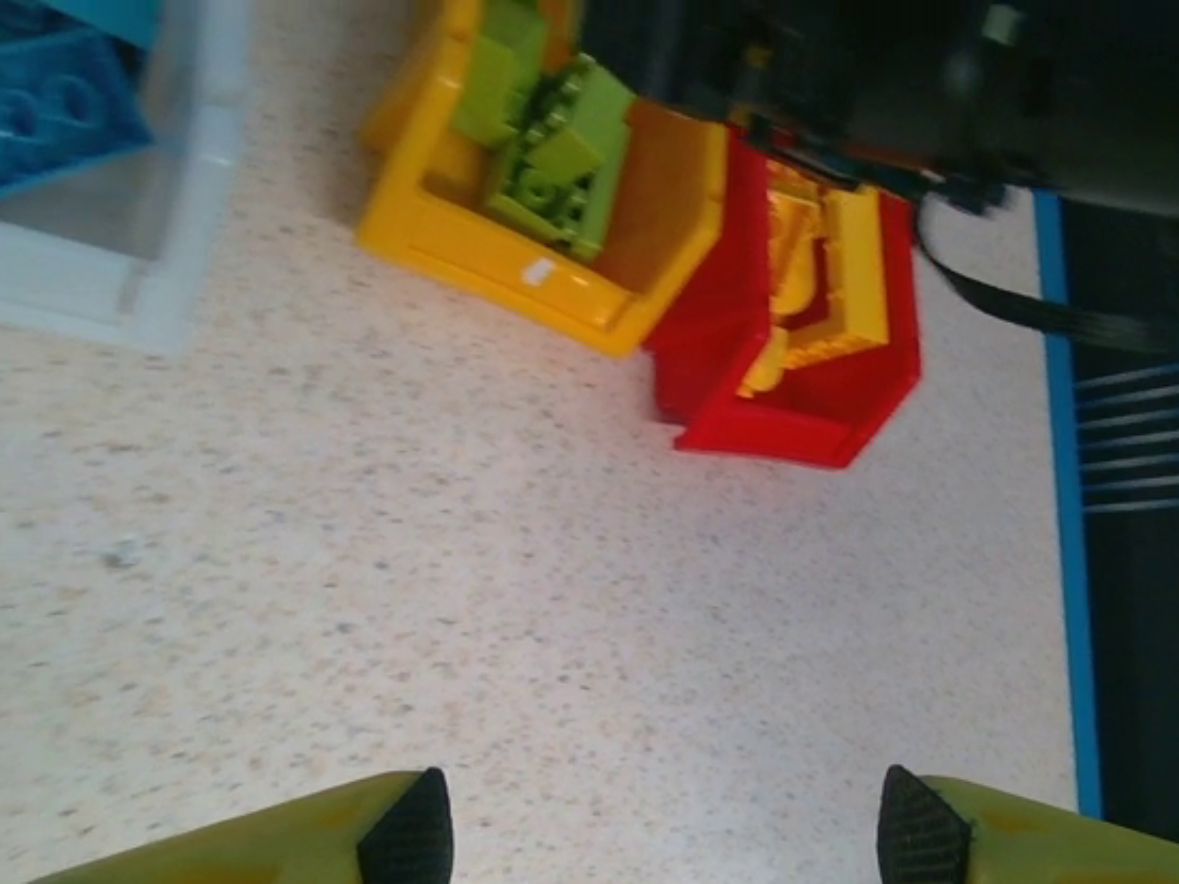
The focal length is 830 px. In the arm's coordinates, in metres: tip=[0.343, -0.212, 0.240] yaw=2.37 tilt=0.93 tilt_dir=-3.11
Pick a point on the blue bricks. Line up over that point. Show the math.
Blue bricks: pixel (37, 109)
Where the gripper would land: (179, 698)
Offset right in the image: about -0.054 m
Offset up in the image: about 0.161 m
Image right, in the arm's axes = (cos(yaw), sin(yaw)) = (cos(2.37), sin(2.37)) = (-0.717, 0.697)
Image up, in the arm's axes = (-sin(yaw), cos(yaw)) = (-0.697, -0.717)
Move = offset right * image right + offset up * image up = -0.054 * (-0.717, 0.697) + 0.161 * (-0.697, -0.717) = (-0.073, -0.153) m
New position = tip + move = (0.343, -0.212) + (-0.073, -0.153) = (0.270, -0.365) m
Distance to move = sqrt((-0.073)^2 + (-0.153)^2) = 0.170 m
Already lined up (within 0.02 m)? 0.170 >= 0.02, so no
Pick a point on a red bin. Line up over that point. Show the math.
Red bin: pixel (806, 428)
Where the gripper would land: (179, 698)
Offset right in the image: about 0.253 m
Offset up in the image: about 0.120 m
Image right, in the arm's axes = (cos(yaw), sin(yaw)) = (cos(2.37), sin(2.37)) = (-0.717, 0.697)
Image up, in the arm's axes = (-sin(yaw), cos(yaw)) = (-0.697, -0.717)
Move = offset right * image right + offset up * image up = 0.253 * (-0.717, 0.697) + 0.120 * (-0.697, -0.717) = (-0.265, 0.090) m
New position = tip + move = (0.343, -0.212) + (-0.265, 0.090) = (0.078, -0.122) m
Distance to move = sqrt((-0.265)^2 + 0.090^2) = 0.280 m
Already lined up (within 0.02 m)? 0.280 >= 0.02, so no
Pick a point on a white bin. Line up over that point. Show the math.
White bin: pixel (176, 214)
Where the gripper would land: (179, 698)
Offset right in the image: about -0.025 m
Offset up in the image: about 0.129 m
Image right, in the arm's axes = (cos(yaw), sin(yaw)) = (cos(2.37), sin(2.37)) = (-0.717, 0.697)
Image up, in the arm's axes = (-sin(yaw), cos(yaw)) = (-0.697, -0.717)
Move = offset right * image right + offset up * image up = -0.025 * (-0.717, 0.697) + 0.129 * (-0.697, -0.717) = (-0.072, -0.110) m
New position = tip + move = (0.343, -0.212) + (-0.072, -0.110) = (0.271, -0.322) m
Distance to move = sqrt((-0.072)^2 + (-0.110)^2) = 0.131 m
Already lined up (within 0.02 m)? 0.131 >= 0.02, so no
